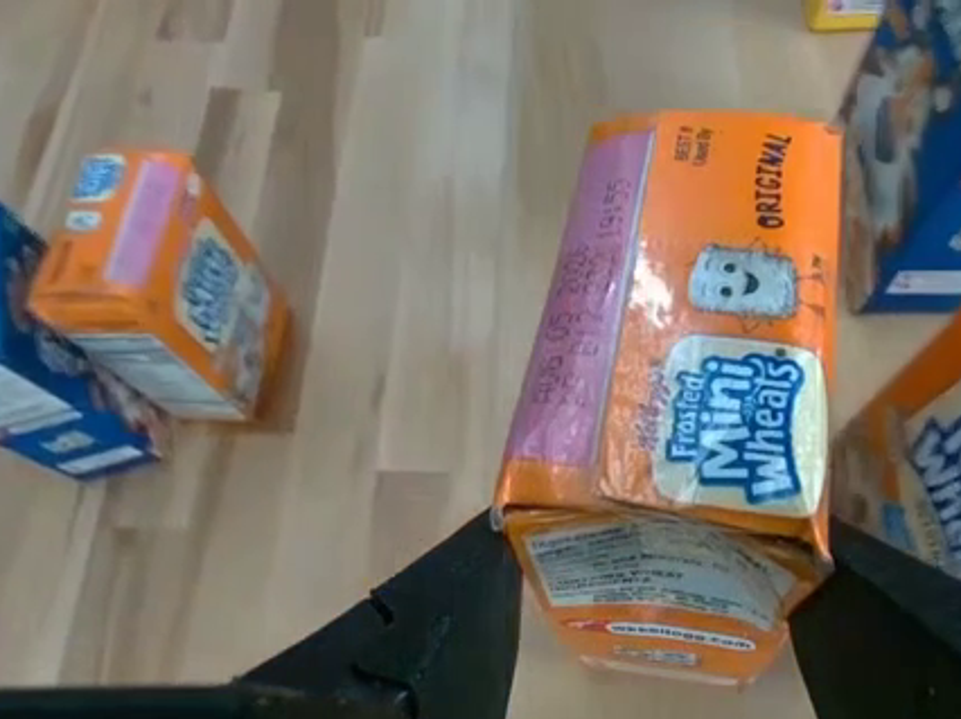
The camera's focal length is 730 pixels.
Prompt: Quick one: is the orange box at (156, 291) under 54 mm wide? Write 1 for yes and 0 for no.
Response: 0

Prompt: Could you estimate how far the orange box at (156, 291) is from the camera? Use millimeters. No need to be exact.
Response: 275 mm

